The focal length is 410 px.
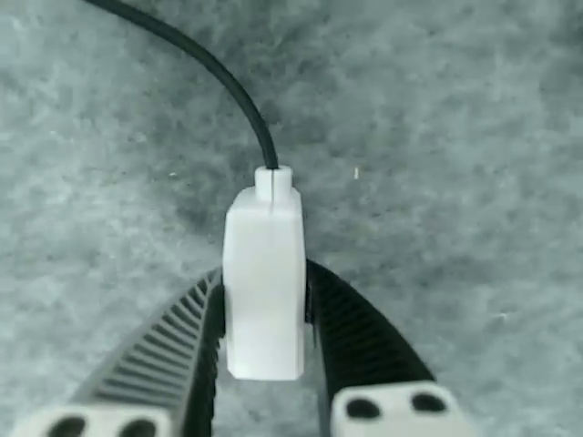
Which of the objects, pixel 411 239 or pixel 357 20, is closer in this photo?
pixel 357 20

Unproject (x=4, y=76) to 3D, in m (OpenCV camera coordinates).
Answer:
(-0.079, -0.040, 0.114)

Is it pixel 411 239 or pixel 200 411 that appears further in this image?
pixel 411 239

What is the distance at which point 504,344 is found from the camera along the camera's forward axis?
0.482 ft

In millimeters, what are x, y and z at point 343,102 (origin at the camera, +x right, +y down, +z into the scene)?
(15, -33, 117)

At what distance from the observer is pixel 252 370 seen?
0.121 meters

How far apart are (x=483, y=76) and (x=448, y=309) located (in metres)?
0.076

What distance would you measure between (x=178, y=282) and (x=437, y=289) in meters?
0.086

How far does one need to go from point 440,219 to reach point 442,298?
28 millimetres

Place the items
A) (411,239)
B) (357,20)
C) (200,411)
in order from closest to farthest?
(200,411) → (357,20) → (411,239)

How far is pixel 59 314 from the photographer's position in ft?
0.454

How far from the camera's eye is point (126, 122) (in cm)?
11.8

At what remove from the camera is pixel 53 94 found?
11.5 centimetres

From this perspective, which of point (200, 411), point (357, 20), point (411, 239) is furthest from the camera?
point (411, 239)

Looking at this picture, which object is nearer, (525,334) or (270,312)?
(270,312)

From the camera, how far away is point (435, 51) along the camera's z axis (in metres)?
0.113

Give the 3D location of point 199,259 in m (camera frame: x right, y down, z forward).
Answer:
(-0.029, 0.013, 0.133)

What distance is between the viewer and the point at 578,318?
0.144 m

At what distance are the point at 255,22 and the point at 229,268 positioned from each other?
66 mm

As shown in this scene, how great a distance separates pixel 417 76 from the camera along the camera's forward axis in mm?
115

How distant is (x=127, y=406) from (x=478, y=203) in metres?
0.110

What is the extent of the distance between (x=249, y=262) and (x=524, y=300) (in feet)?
0.317

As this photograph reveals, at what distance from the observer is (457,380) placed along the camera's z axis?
151mm
